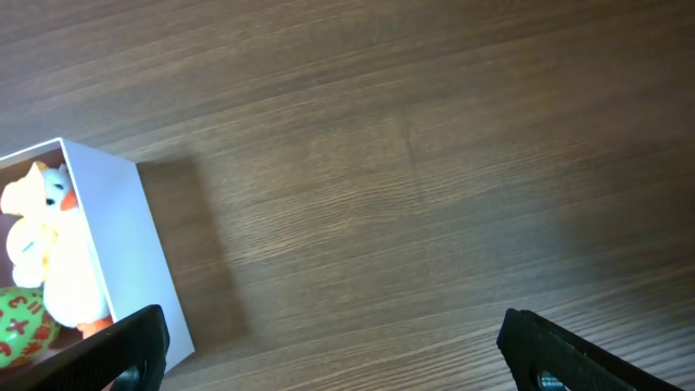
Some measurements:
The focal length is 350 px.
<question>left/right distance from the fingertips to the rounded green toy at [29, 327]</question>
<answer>Roughly 0.253 m to the left.</answer>
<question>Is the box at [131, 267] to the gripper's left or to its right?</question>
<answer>left</answer>
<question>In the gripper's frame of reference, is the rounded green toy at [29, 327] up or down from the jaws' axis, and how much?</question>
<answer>It's 0.143 m down.</answer>
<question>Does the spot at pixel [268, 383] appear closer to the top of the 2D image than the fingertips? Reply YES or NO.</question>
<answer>NO.</answer>
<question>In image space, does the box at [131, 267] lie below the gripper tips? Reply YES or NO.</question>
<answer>NO.</answer>
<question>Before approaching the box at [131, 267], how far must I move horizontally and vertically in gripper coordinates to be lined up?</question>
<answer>It's 0.168 m to the left and 0.096 m down.</answer>
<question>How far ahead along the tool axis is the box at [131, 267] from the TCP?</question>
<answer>0.154 m more.</answer>
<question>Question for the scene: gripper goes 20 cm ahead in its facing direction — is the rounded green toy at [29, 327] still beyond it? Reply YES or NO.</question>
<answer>NO.</answer>
